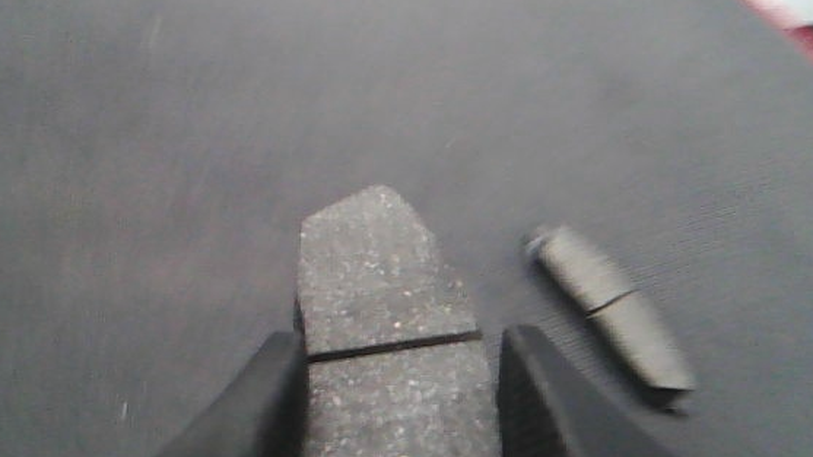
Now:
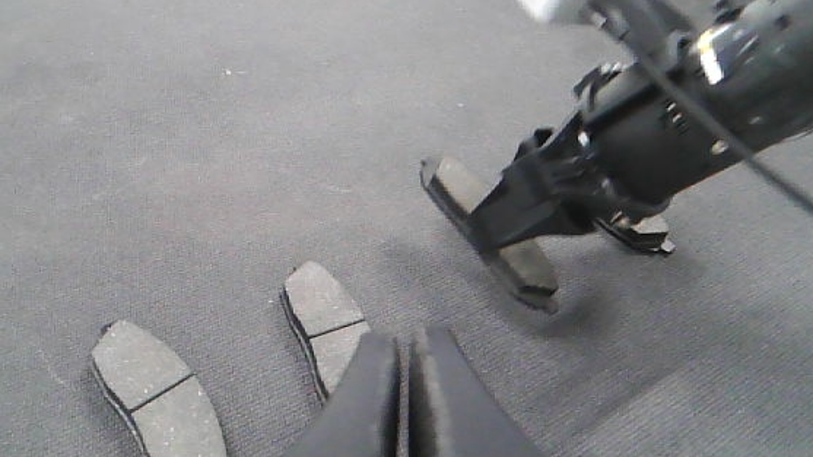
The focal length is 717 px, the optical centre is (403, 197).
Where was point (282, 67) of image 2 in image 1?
[230, 39]
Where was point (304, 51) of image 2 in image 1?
[264, 21]
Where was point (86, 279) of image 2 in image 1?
out of view
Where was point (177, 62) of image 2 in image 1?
[85, 1]
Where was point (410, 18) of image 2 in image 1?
[411, 2]
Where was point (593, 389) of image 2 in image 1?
out of view
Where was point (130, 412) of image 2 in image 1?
out of view
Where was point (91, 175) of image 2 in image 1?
out of view
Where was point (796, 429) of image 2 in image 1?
out of view
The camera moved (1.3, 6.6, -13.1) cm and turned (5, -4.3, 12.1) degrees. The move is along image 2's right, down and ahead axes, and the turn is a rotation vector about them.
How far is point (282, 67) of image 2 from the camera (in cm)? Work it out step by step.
In image 1: (230, 39)
Lens distortion: small
With the camera's turn undone = (230, 39) rotated by (-5, 4.3, -12.1) degrees = (266, 138)
Parallax in y = 138 - 67 = 71 px
Pixels from centre = 138 - 197 = -59 px
Depth = (focal length · move down - pixels from centre · move ahead) / parallax = (717 · 6.6 - (-59) · (-13.1)) / 71 = (4732.2 - 772.9) / 71 = 3959.3 / 71 = 55.8 cm
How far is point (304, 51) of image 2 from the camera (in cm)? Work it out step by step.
In image 1: (264, 21)
Lens distortion: small
With the camera's turn undone = (264, 21) rotated by (-5, 4.3, -12.1) degrees = (294, 114)
Parallax in y = 114 - 51 = 63 px
Pixels from centre = 114 - 197 = -83 px
Depth = (focal length · move down - pixels from centre · move ahead) / parallax = (717 · 6.6 - (-83) · (-13.1)) / 63 = (4732.2 - 1087.3) / 63 = 3644.9 / 63 = 57.9 cm
